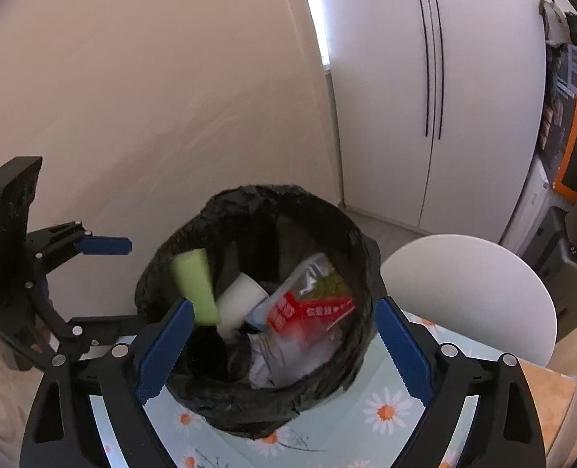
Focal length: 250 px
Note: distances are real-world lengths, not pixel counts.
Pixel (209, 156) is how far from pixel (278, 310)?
14.4 inches
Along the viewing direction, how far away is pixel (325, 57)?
36.7 inches
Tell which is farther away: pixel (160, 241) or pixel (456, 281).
Pixel (160, 241)
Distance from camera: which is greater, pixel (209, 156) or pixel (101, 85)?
Pixel (209, 156)
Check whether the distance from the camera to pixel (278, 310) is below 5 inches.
No
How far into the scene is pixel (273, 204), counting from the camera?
11.3 inches
